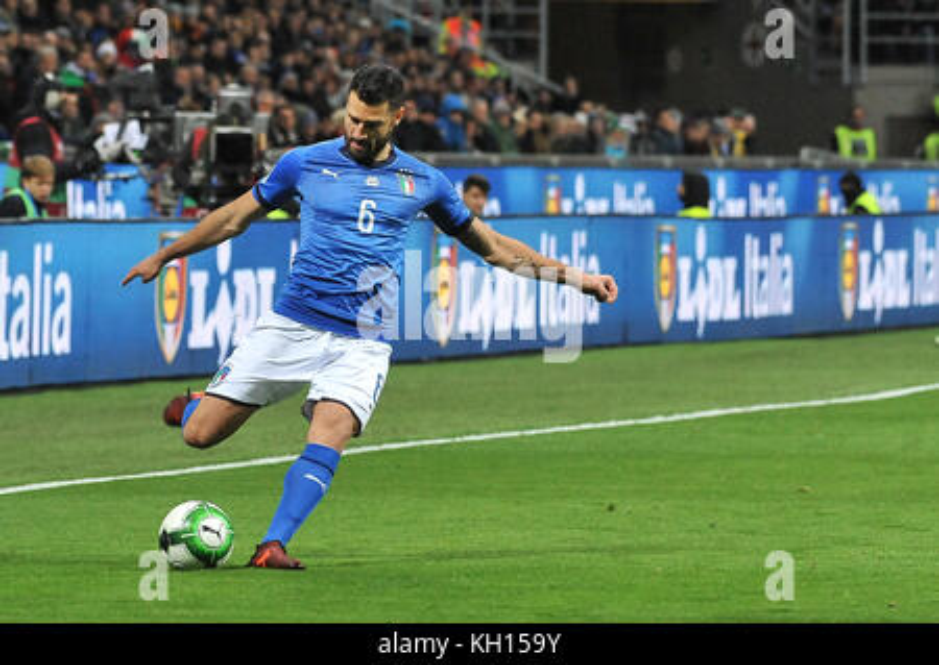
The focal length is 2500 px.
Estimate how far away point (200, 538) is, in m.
10.711
